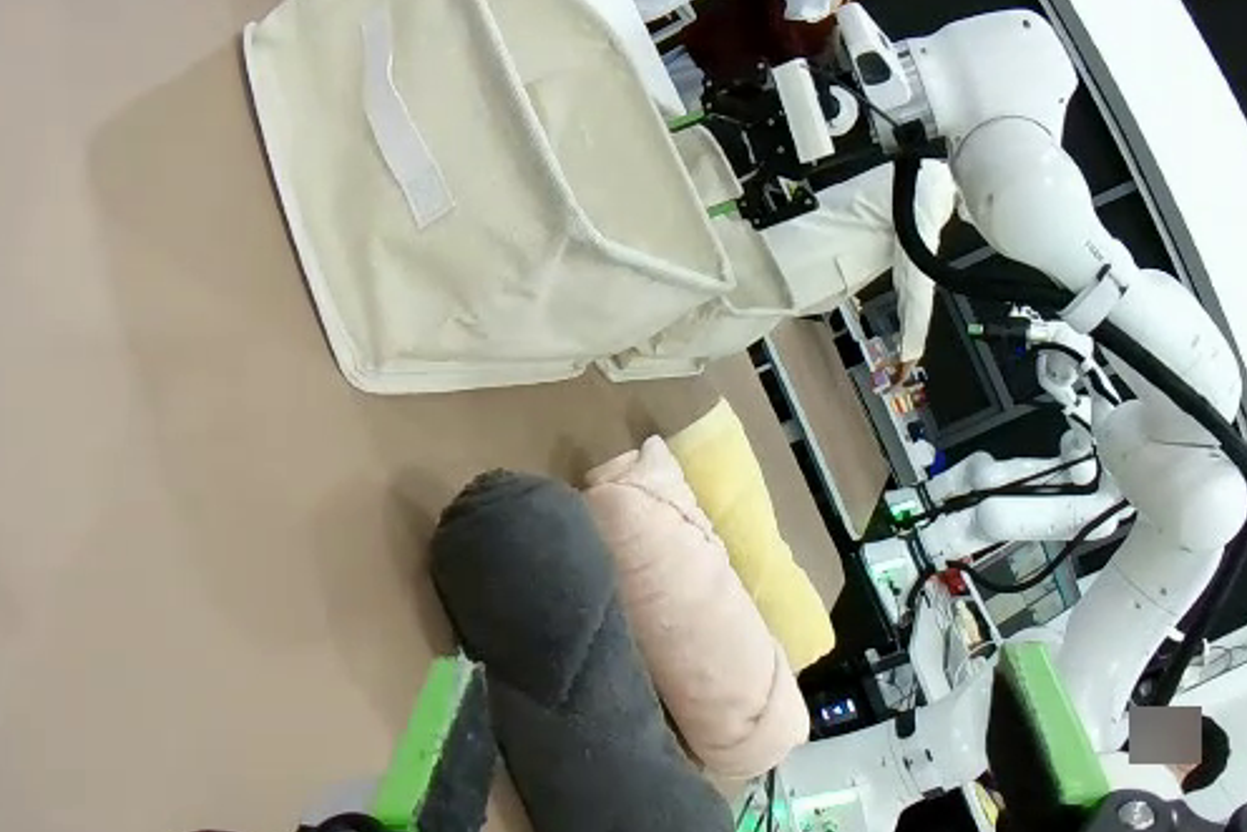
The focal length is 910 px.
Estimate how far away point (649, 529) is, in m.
0.529
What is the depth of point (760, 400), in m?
1.209
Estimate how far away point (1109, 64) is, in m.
3.678
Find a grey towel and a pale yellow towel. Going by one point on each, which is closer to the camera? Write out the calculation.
Grey towel: at (632, 828), depth ≈ 35.5 cm
Pale yellow towel: at (715, 456), depth ≈ 69.1 cm
Depths: 35.5 < 69.1
Answer: grey towel
